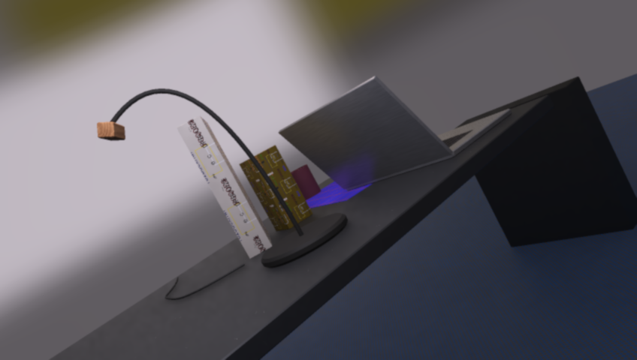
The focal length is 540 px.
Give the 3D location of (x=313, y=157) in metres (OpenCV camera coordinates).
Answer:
(-0.011, -0.052, 1.230)

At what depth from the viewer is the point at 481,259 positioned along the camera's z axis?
2.705 metres

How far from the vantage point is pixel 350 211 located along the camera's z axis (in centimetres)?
102.7

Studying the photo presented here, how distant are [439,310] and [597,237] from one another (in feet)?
2.429

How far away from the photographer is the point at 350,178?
1.232 m

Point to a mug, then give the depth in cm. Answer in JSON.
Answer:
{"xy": [306, 181], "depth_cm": 150.9}

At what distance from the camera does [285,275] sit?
0.813 metres

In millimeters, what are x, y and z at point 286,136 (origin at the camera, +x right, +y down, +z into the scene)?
(-71, -98, 1211)

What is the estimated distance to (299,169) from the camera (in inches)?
59.27

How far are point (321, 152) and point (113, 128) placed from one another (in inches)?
18.89

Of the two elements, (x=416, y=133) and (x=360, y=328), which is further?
(x=360, y=328)

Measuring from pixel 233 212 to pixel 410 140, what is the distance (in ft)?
1.237

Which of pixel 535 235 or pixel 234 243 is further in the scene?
pixel 535 235

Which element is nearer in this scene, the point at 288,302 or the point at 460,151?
the point at 288,302

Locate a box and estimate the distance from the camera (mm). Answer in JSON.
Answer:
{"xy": [225, 186], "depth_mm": 1081}

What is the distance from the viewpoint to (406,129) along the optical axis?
3.303 feet

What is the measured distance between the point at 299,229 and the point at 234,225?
19.6 centimetres

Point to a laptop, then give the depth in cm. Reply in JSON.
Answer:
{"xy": [376, 136], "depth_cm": 106.6}

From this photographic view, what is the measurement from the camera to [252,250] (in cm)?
109.3

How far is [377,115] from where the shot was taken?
1.014 metres
